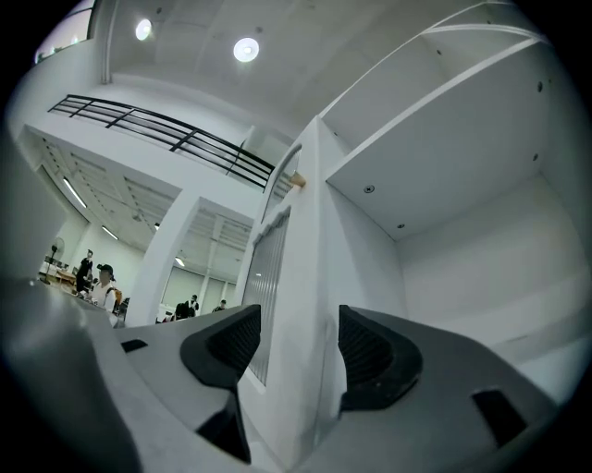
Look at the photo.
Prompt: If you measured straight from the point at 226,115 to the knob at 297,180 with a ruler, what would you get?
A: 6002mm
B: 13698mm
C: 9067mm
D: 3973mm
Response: D

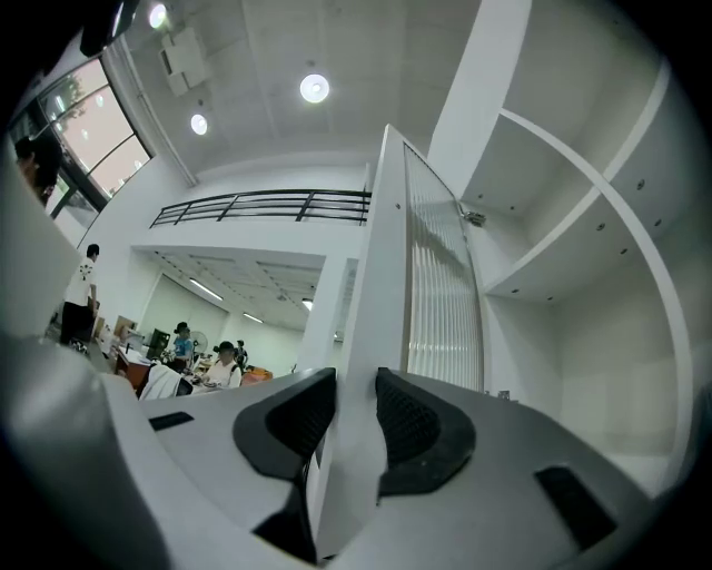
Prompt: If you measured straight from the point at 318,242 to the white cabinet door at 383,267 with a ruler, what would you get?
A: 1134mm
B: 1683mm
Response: B

